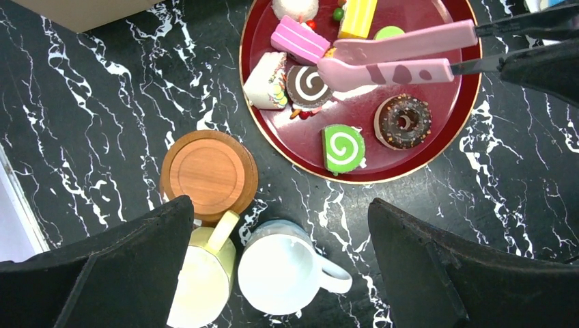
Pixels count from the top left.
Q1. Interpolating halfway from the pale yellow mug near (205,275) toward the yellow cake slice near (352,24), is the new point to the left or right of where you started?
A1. right

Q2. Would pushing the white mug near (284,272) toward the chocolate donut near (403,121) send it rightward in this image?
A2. yes

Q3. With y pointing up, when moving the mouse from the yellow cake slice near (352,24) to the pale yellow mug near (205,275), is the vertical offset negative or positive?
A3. negative

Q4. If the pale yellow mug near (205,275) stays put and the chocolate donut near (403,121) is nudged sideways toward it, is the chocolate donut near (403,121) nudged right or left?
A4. left

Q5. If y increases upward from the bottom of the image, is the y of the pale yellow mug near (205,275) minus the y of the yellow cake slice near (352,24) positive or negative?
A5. negative

